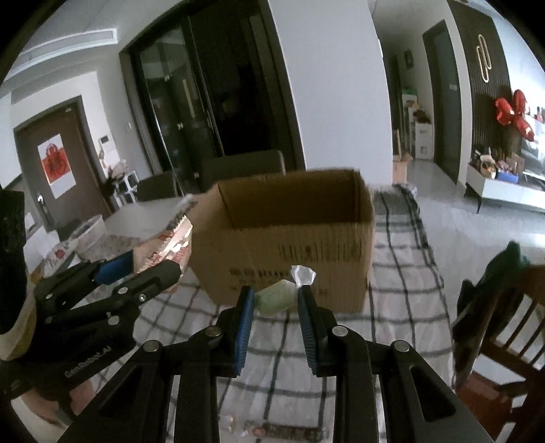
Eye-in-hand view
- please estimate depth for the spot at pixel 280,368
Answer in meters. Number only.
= 0.217
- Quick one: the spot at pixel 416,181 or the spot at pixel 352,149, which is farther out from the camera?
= spot at pixel 416,181
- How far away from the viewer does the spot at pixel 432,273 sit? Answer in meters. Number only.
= 0.264
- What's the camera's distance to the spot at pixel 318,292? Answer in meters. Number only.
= 0.239
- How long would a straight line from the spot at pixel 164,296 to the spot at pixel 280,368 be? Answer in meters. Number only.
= 0.265
